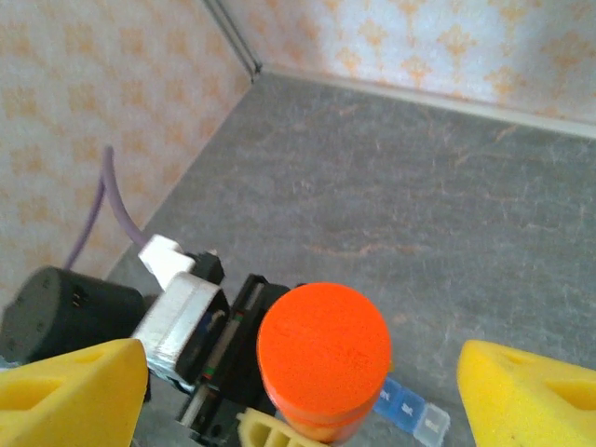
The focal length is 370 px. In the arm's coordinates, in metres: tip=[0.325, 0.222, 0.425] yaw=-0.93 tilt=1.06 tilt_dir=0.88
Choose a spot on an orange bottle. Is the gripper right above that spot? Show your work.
Orange bottle: at (323, 344)
Spot straight below the gripper: (349, 380)
Offset right in the image: about -0.008 m
Offset up in the image: about 0.012 m
Image right, in the arm's axes = (cos(yaw), sin(yaw)) = (cos(-0.93), sin(-0.93)) = (0.598, -0.802)
Image up, in the arm's axes = (-sin(yaw), cos(yaw)) = (0.802, 0.598)
Move = offset right * image right + offset up * image up = -0.008 * (0.598, -0.802) + 0.012 * (0.802, 0.598) = (0.005, 0.014) m
Goal = tip + move = (0.325, 0.222) + (0.005, 0.014) = (0.330, 0.236) m
Distance to move = sqrt(0.005^2 + 0.014^2) = 0.015 m
Lined up (within 0.02 m)? 0.015 < 0.02, so yes
